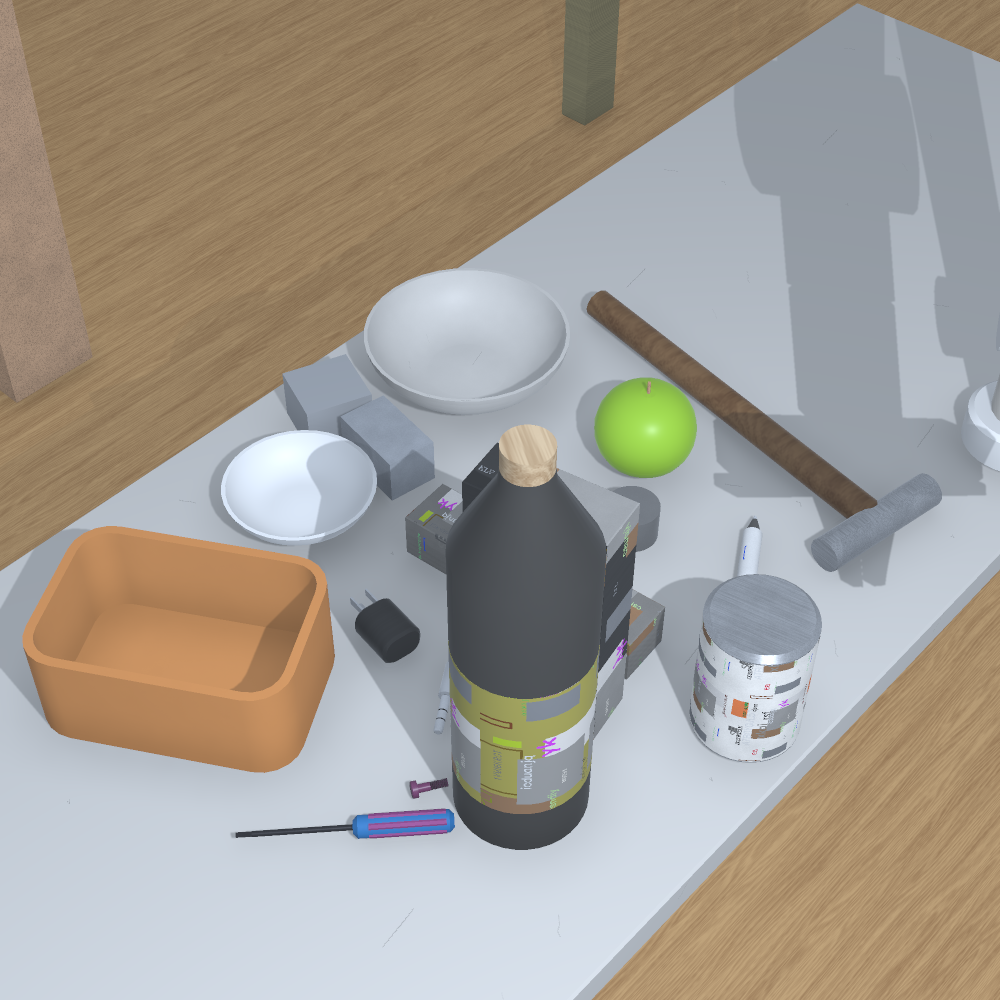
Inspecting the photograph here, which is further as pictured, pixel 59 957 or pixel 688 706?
pixel 688 706

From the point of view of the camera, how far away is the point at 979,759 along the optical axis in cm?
215.5

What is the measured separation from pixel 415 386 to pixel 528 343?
0.338 ft

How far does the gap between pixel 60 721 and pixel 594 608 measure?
396mm

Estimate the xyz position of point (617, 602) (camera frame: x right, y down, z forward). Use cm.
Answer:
(7.3, 6.3, 103.5)

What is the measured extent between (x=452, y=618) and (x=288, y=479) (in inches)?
14.81

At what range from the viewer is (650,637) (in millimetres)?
1145

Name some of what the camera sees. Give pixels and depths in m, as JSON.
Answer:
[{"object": "bowl", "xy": [299, 487], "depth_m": 1.267}, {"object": "can", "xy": [754, 667], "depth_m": 1.023}]

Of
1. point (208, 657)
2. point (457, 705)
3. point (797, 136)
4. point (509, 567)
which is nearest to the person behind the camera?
point (509, 567)

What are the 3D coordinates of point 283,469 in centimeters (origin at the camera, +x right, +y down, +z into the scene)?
(-16.5, -2.3, 127.5)

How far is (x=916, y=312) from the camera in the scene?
142.0 cm

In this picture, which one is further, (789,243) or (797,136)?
(797,136)

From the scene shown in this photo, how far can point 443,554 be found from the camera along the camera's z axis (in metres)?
1.196

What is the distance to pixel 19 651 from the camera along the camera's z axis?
1.161m

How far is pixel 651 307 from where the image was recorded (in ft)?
4.672

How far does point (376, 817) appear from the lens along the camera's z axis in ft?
3.441

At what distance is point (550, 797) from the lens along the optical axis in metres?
1.015

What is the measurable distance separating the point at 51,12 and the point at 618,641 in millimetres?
2806
